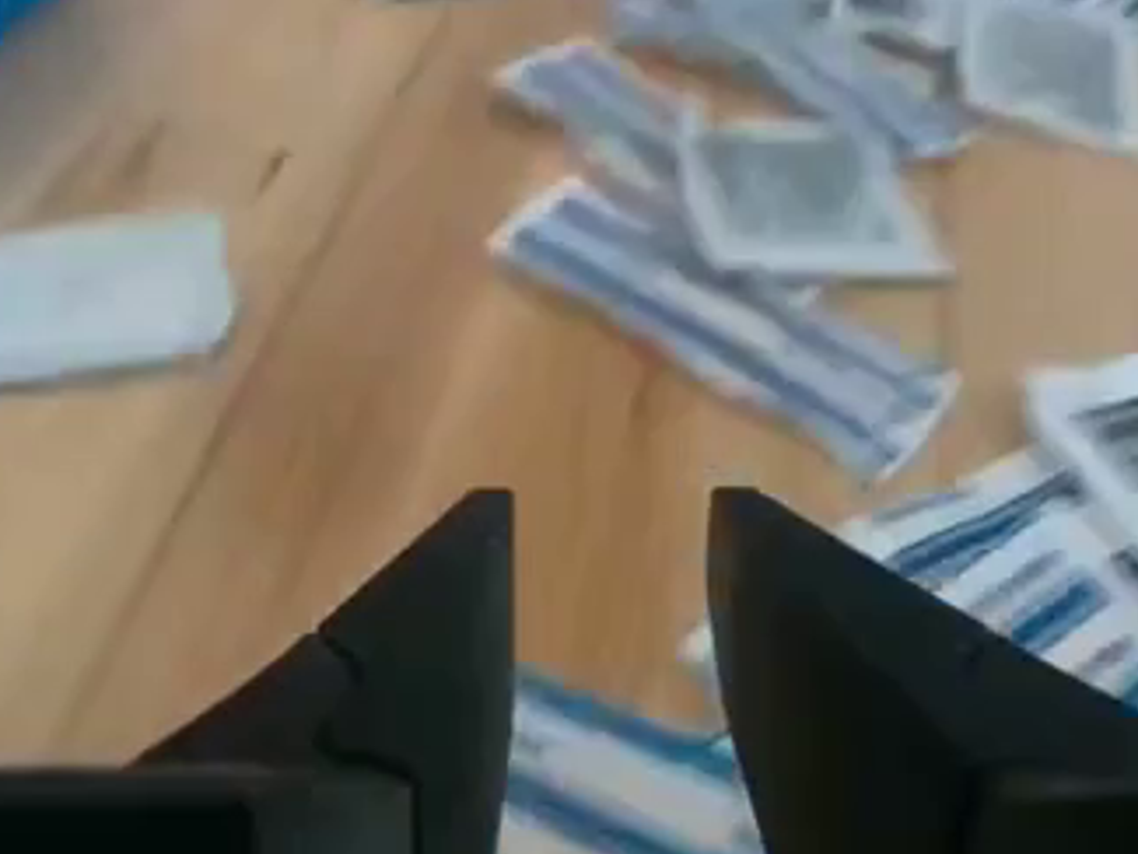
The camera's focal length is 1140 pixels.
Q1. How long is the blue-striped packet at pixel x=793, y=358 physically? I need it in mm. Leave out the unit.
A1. 91

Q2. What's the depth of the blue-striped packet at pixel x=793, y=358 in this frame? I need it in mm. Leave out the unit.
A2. 217

